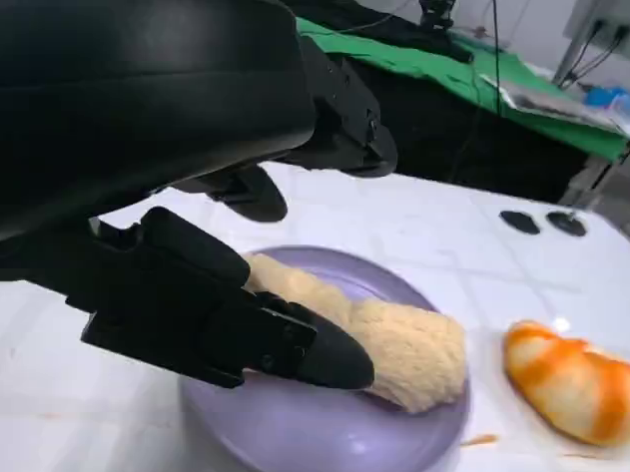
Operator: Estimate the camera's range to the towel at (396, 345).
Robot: Around 239 mm.
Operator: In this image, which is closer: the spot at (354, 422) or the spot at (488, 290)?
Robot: The nearer one is the spot at (354, 422).
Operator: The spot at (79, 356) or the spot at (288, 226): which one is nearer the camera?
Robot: That would be the spot at (79, 356).
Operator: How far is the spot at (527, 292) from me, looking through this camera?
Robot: Maybe 401 mm.
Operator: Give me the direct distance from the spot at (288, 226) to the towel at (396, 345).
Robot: Straight line: 207 mm.
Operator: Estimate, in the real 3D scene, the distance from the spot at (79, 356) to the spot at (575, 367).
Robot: They're about 336 mm apart.
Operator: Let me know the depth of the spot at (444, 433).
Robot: I'd say 235 mm.
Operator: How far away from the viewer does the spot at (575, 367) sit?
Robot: It's 276 mm away.
